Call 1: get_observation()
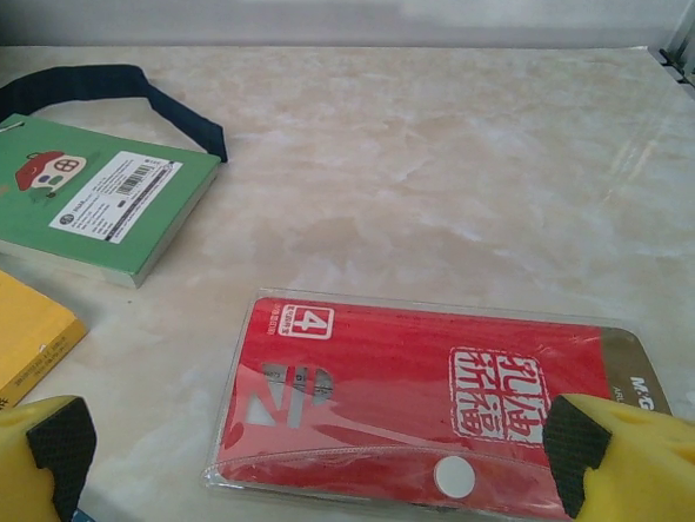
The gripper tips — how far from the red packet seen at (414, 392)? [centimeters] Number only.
9.0
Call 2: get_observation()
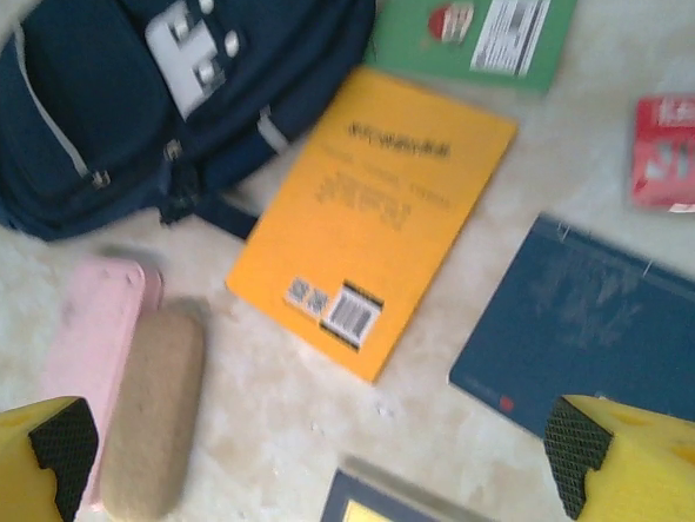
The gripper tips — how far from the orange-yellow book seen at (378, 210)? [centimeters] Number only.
25.9
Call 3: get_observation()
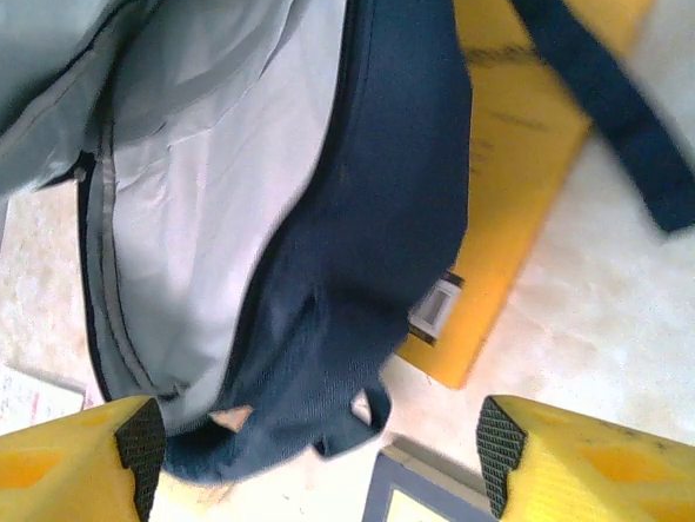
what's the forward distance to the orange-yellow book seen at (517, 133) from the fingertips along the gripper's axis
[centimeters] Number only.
16.2
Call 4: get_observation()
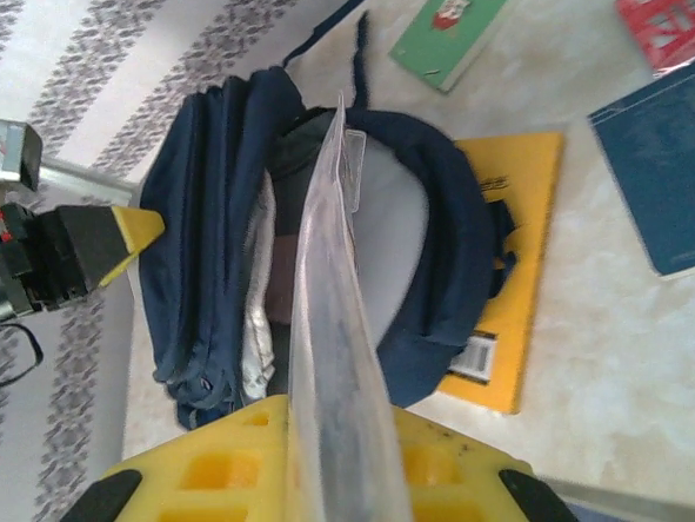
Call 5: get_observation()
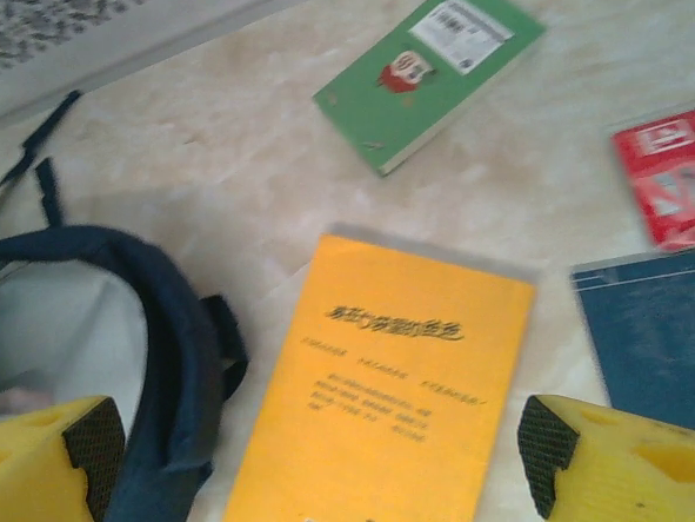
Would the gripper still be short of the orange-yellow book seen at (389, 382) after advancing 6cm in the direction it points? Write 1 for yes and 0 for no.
1
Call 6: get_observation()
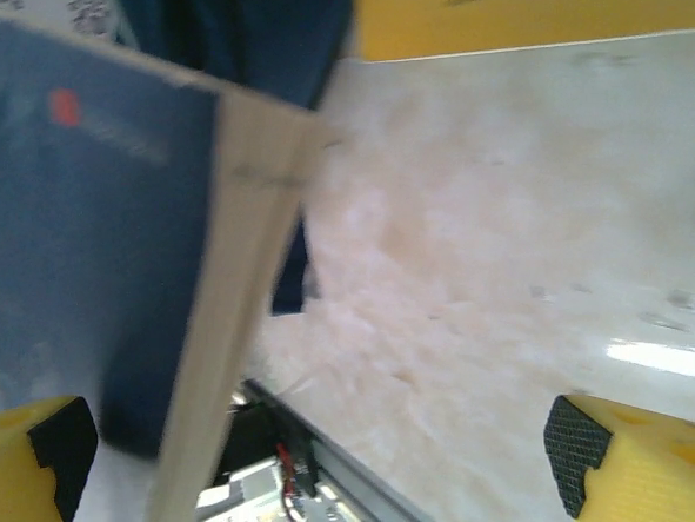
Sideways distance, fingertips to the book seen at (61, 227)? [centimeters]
4.9 left
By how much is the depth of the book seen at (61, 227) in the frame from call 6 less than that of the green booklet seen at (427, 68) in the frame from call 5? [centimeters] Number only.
24.7
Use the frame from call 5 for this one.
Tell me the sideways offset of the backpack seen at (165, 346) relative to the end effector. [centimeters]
8.8 left
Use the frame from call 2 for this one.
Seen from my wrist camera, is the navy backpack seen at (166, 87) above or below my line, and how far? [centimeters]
1.9 up
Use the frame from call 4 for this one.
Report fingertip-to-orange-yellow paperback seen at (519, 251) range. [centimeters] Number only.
29.1
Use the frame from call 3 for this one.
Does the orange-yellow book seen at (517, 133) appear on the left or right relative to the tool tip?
right
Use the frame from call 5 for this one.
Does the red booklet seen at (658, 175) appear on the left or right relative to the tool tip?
right
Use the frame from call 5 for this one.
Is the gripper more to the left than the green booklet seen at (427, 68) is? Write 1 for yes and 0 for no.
1
